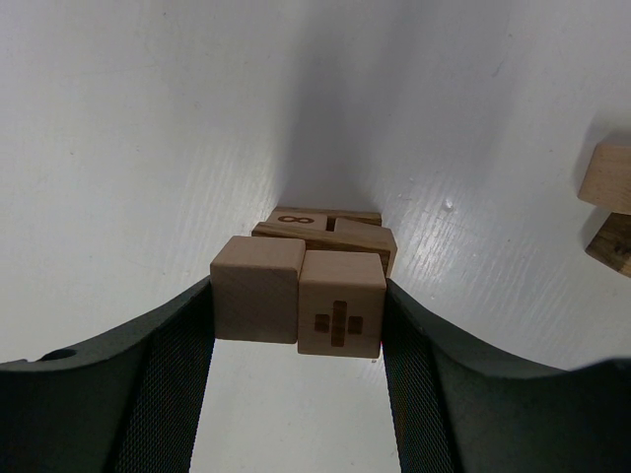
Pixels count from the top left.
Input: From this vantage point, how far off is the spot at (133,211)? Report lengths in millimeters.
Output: It's 230 mm away.
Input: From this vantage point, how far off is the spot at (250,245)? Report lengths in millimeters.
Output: It's 147 mm away.
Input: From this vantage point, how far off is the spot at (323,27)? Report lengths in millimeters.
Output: It's 190 mm away.
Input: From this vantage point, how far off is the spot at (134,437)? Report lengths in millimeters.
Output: It's 79 mm away.
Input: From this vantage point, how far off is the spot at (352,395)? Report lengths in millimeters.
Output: It's 259 mm away.
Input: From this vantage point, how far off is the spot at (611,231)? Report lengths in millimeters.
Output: It's 201 mm away.
